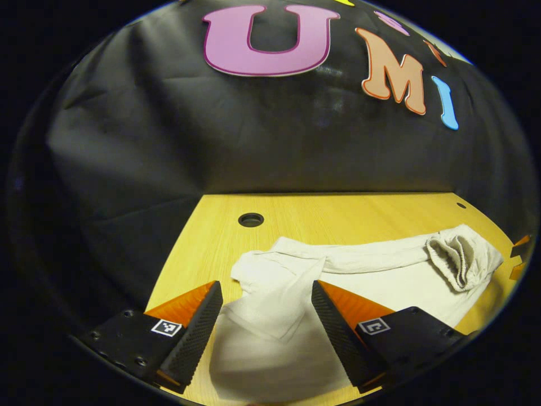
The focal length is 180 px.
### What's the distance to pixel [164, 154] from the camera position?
about 362 millimetres

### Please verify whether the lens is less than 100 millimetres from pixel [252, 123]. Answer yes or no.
no

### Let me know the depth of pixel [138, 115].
about 279 millimetres

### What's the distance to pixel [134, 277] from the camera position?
about 446 millimetres

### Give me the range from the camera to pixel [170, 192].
about 418 millimetres

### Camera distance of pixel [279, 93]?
about 326 millimetres

